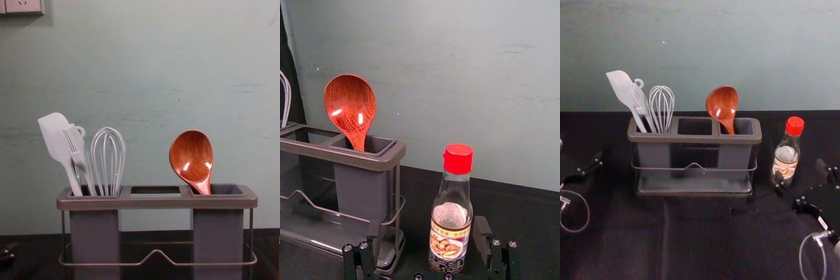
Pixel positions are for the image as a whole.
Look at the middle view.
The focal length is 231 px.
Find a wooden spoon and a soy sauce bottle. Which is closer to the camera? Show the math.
Wooden spoon: at (349, 107), depth ≈ 27.9 cm
Soy sauce bottle: at (450, 224), depth ≈ 24.4 cm
Comparison: 24.4 < 27.9
Closer: soy sauce bottle
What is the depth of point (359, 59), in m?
0.805
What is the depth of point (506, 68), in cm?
68.8
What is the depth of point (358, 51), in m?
0.795
